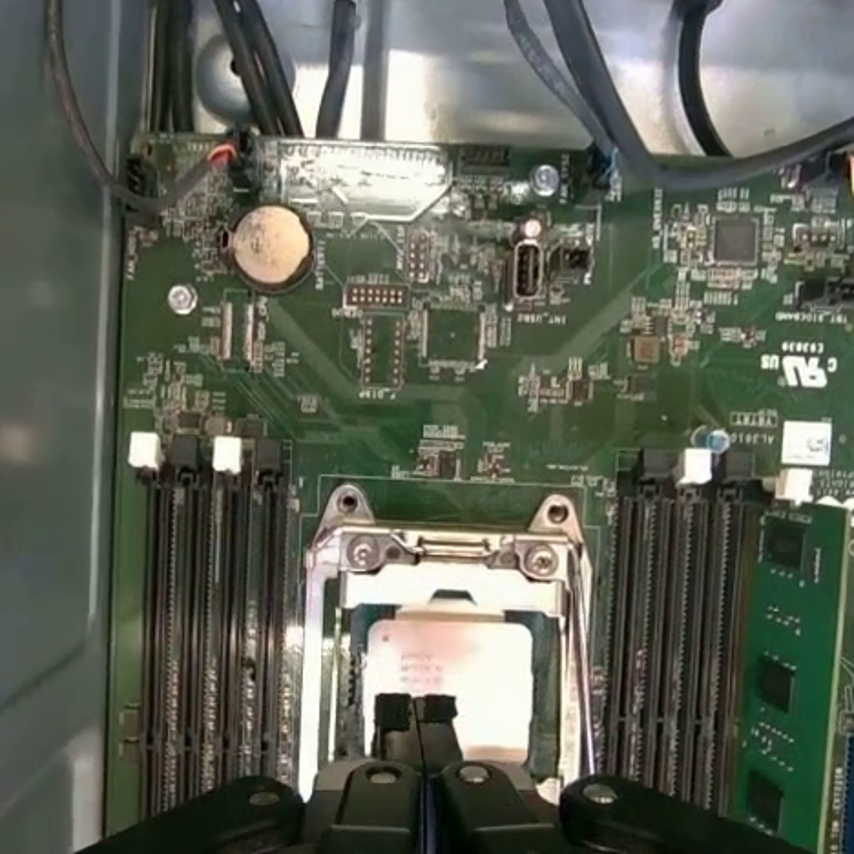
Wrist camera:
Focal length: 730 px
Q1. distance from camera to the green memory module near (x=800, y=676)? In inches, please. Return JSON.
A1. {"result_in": 6.6}

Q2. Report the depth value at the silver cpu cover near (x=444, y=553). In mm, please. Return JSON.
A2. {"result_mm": 189}

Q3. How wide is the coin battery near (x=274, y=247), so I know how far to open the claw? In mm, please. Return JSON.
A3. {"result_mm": 23}

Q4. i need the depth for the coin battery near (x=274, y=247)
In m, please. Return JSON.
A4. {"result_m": 0.186}

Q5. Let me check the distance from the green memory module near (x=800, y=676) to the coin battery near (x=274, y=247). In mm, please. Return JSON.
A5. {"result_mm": 165}

